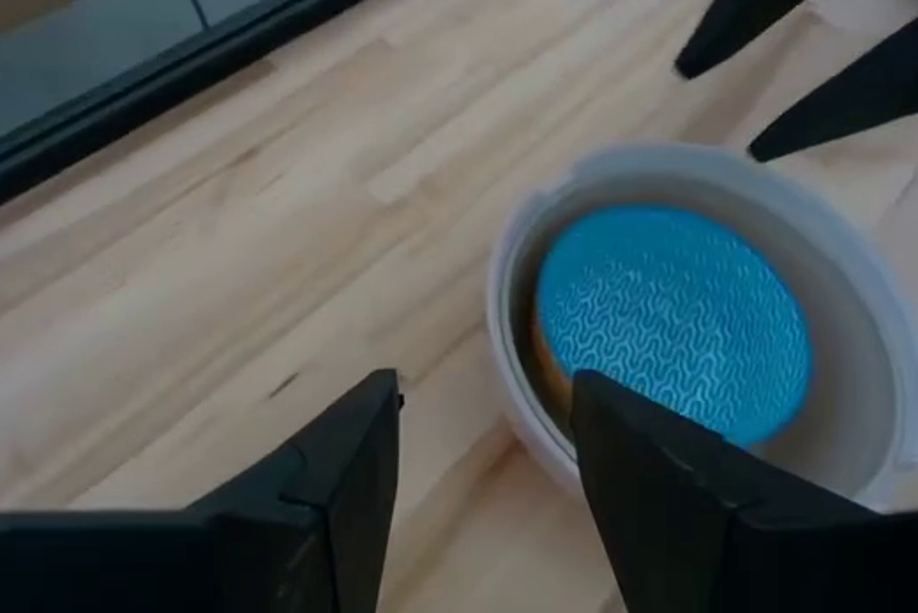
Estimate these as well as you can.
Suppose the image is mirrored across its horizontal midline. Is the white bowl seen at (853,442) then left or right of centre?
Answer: Right
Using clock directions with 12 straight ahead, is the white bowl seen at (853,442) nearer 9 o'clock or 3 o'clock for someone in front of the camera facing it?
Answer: 9 o'clock
